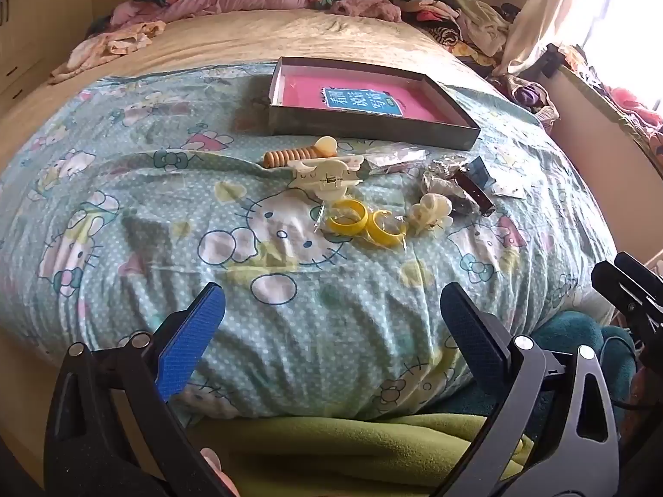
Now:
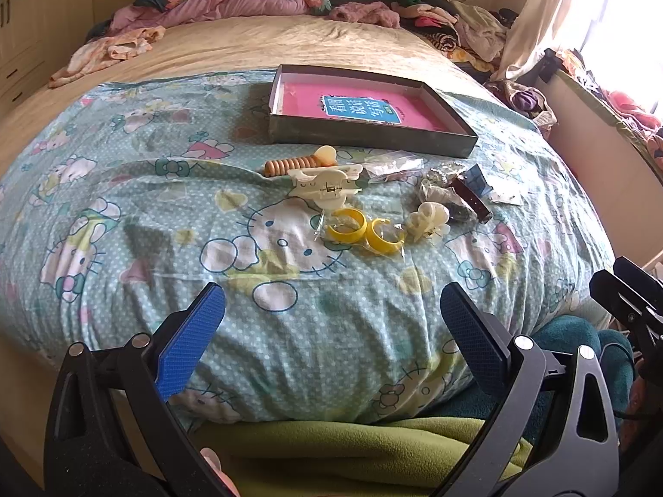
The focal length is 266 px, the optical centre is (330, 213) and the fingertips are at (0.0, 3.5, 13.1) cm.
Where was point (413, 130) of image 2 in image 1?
[415, 121]
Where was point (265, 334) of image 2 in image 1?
[263, 328]
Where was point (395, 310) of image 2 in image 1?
[396, 303]
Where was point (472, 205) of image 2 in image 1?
[475, 198]
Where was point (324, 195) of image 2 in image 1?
[325, 186]
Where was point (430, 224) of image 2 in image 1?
[432, 216]
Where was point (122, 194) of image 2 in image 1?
[120, 186]
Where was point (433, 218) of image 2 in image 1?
[435, 210]
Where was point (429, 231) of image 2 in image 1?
[431, 223]
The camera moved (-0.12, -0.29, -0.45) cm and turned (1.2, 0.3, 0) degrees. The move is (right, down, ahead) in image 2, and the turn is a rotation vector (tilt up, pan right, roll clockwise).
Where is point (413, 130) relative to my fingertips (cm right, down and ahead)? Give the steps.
Same point in image 1: (415, 121)
Lens distortion: small
With the camera's turn undone = (415, 121) rotated by (-1.2, -0.3, 0) degrees = (413, 127)
Parallax in y = 127 - 130 = -3 px, too small to triangulate
Depth by eye ~ 32.2 cm
Right of the camera ~ 10.8 cm
Down from the camera ~ -10.9 cm
From the fingertips = (right, down, depth) - fingertips = (10.8, -10.9, 32.2) - (0.0, 3.5, 13.1) = (10.8, -14.4, 19.1) cm
Between the fingers? no
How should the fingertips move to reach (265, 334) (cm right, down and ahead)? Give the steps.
Same point in image 1: (263, 328)
Lens distortion: too large to triangulate
Depth by eye ~ 18.2 cm
Right of the camera ~ -4.9 cm
Down from the camera ~ 9.2 cm
From the fingertips = (right, down, depth) - fingertips = (-4.9, 9.2, 18.2) - (0.0, 3.5, 13.1) = (-4.9, 5.7, 5.1) cm
Between the fingers? no
